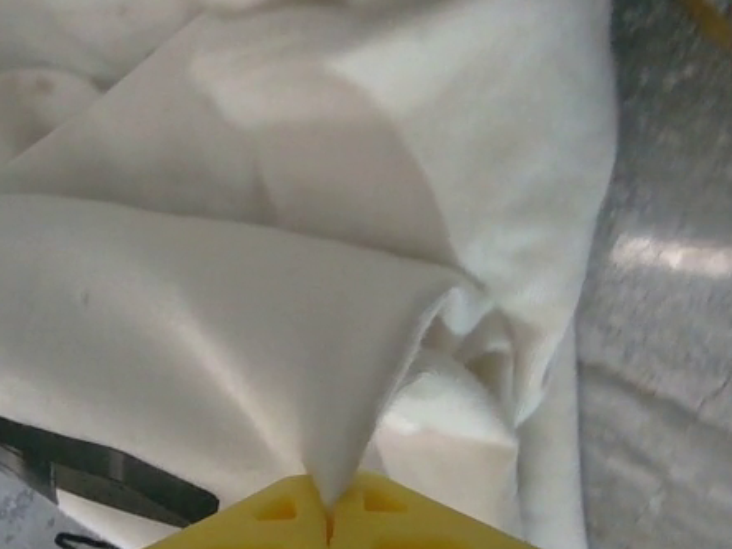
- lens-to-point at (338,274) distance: 11.6 centimeters
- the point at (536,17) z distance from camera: 9.4 centimeters
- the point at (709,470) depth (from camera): 14.3 centimeters
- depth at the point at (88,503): 15.0 centimeters
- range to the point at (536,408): 15.0 centimeters
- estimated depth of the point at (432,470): 14.6 centimeters
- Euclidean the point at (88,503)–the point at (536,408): 10.8 centimeters
